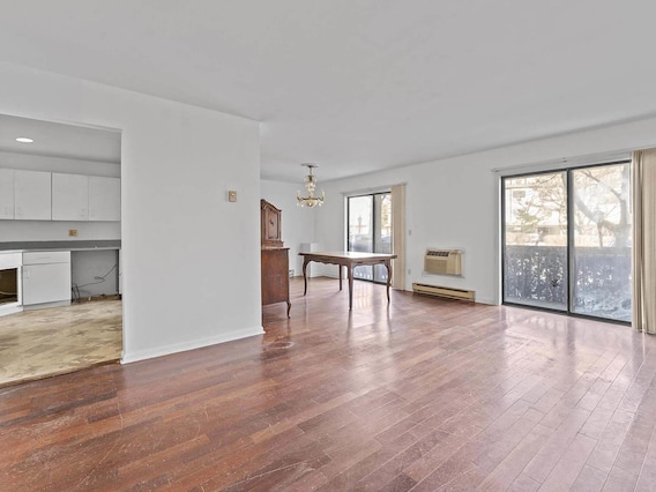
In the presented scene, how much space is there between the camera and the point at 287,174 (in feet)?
25.0

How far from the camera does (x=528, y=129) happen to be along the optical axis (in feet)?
13.9

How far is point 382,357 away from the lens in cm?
315

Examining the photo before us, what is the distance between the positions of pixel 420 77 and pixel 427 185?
3.67 metres

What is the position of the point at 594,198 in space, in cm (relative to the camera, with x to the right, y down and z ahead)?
(354, -64, 437)

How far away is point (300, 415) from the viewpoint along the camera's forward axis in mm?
2174

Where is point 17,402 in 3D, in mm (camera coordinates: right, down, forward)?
(-2142, 1083, 2393)

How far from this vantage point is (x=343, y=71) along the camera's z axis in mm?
2724

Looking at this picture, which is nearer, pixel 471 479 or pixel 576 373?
pixel 471 479

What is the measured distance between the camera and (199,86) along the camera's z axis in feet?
9.81

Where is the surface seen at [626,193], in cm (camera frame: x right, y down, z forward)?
(376, -66, 413)

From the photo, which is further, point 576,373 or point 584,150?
point 584,150

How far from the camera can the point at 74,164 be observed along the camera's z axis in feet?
19.1

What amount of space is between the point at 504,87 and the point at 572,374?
99.7 inches

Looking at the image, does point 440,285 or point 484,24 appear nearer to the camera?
point 484,24

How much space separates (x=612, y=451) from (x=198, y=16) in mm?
3406

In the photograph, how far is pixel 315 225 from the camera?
9.24m

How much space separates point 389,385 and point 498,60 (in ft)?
8.58

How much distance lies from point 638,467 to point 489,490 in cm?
83

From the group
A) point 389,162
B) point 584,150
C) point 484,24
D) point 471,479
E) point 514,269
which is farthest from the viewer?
point 389,162

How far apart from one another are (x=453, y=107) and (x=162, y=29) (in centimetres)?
274

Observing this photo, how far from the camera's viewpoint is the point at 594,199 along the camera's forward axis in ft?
14.3

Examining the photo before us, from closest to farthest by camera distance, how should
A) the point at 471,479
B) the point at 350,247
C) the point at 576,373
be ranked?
the point at 471,479 < the point at 576,373 < the point at 350,247
